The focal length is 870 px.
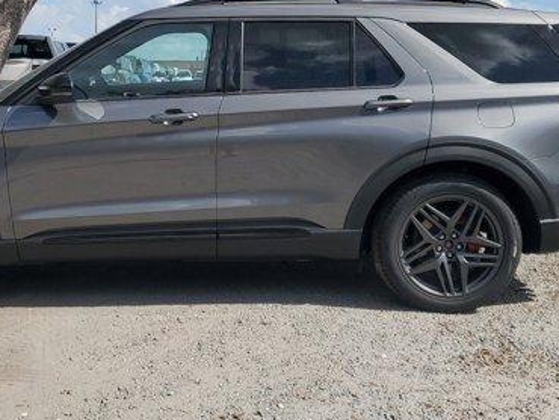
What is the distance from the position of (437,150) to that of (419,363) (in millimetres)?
1353

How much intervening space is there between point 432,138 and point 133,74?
1826 millimetres

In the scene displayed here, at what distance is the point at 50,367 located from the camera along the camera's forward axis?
14.3 ft

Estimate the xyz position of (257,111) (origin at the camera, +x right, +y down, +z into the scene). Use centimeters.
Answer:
(-13, -59, 517)

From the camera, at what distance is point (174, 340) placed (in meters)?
4.79

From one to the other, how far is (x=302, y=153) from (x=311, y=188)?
0.22 meters

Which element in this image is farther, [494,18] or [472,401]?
[494,18]

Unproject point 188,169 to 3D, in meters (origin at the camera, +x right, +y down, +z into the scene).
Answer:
(-0.54, -0.24, 5.14)

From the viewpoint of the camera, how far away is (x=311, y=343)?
15.7 ft

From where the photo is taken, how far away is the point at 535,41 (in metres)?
5.50

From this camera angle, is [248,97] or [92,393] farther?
[248,97]

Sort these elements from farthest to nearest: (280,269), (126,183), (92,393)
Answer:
1. (280,269)
2. (126,183)
3. (92,393)

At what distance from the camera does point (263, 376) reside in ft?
14.1

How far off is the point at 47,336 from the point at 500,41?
10.6 feet

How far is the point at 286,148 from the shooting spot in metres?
5.18

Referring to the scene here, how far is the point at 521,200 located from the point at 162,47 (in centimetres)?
238

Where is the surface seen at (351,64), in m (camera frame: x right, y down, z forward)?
(0.44, -0.89, 5.35)

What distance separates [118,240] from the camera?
515 centimetres

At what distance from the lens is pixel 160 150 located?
5.11m

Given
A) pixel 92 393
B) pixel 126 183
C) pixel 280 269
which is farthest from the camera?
pixel 280 269

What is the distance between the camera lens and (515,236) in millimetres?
5358

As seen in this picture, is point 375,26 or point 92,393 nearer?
point 92,393

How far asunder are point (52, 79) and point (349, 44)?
71.6 inches
